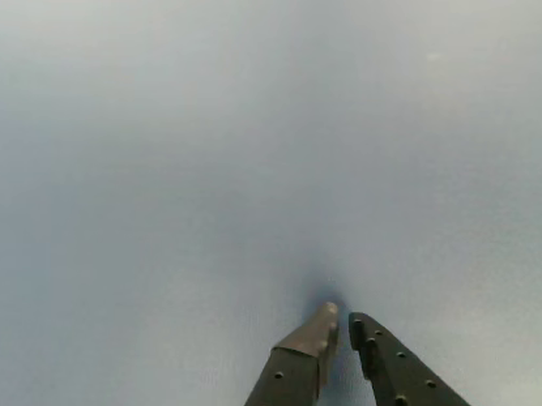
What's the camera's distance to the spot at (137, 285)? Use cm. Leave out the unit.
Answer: 12.4
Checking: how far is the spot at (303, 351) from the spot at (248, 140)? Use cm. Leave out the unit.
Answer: 7.5
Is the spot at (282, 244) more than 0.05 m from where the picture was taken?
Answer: Yes.
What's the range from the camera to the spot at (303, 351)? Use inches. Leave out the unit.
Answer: 3.5
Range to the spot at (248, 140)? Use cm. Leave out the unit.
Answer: 12.1
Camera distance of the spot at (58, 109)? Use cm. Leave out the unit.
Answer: 12.9
